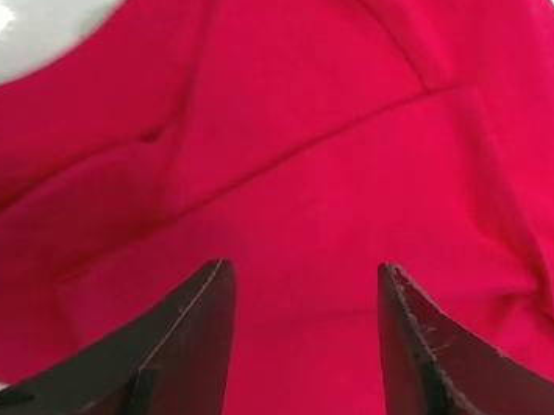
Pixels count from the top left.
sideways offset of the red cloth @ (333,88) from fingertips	Right: 0.3 inches
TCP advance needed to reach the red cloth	3.7 inches
